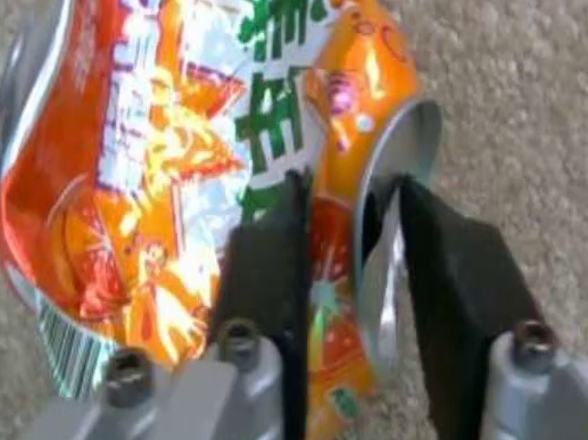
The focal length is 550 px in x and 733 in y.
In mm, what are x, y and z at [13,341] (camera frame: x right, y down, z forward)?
(-81, 26, 159)

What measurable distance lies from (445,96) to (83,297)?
10.9cm

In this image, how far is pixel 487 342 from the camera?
0.084 metres

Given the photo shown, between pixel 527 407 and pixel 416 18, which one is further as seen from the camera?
pixel 416 18

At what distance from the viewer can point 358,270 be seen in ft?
0.410

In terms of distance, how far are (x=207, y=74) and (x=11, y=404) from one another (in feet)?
0.288

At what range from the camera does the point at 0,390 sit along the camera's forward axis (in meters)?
0.156

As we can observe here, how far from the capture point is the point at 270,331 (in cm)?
8.7

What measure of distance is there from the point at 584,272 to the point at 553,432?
0.257 ft

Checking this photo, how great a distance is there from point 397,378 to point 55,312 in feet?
0.293

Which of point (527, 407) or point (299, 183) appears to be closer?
point (527, 407)

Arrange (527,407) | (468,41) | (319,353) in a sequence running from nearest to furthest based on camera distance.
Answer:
(527,407), (319,353), (468,41)

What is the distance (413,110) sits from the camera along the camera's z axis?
0.137 meters

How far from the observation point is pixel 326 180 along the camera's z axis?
13.3 cm

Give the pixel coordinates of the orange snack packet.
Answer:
(148,166)

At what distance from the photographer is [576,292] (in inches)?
5.53

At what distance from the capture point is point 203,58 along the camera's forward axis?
0.500 feet

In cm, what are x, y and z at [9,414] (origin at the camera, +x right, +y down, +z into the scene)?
(-7.9, 4.0, 15.4)
